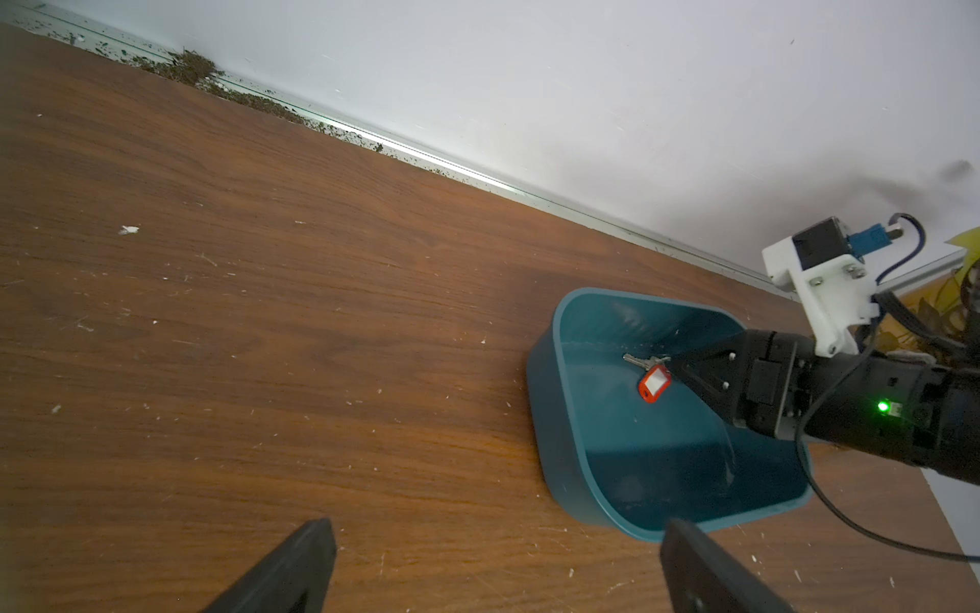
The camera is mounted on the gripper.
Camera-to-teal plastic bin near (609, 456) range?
287 mm.
